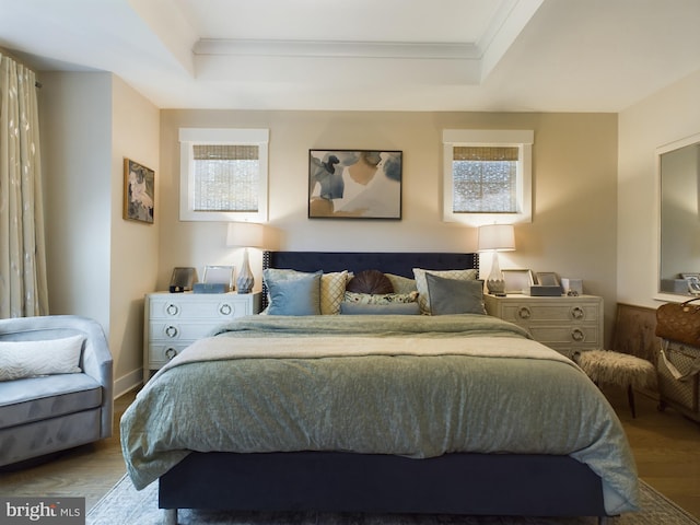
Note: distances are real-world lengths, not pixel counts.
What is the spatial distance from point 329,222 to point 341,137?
2.80 ft

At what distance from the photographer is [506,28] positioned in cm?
255

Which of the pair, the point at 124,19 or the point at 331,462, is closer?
the point at 331,462

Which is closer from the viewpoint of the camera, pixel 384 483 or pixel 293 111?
pixel 384 483

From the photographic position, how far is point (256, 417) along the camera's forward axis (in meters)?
1.49

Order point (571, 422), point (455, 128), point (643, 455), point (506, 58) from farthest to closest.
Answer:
point (455, 128) > point (506, 58) > point (643, 455) > point (571, 422)

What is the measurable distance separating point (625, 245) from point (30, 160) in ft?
16.7

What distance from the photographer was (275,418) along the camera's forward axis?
4.91 feet

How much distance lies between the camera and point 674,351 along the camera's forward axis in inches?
104

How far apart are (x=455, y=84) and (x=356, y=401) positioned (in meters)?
2.73

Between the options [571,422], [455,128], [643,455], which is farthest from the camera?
[455,128]

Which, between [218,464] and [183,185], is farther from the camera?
[183,185]

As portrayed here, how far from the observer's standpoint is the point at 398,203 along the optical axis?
365 cm

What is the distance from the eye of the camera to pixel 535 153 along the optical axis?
365 cm

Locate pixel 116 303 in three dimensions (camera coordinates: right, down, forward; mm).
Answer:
(-1906, 335, 3002)

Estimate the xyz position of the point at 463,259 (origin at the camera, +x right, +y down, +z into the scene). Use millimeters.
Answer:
(1103, -27, 3584)

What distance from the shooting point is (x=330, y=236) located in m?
3.66

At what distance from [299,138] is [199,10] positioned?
130 centimetres

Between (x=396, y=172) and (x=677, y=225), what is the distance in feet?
7.79

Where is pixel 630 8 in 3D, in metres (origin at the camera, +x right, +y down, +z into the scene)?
(1.70, -1.54, 2.22)

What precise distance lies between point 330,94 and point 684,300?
11.0ft

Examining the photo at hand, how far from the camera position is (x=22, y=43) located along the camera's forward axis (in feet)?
8.41

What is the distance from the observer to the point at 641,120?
3387 mm
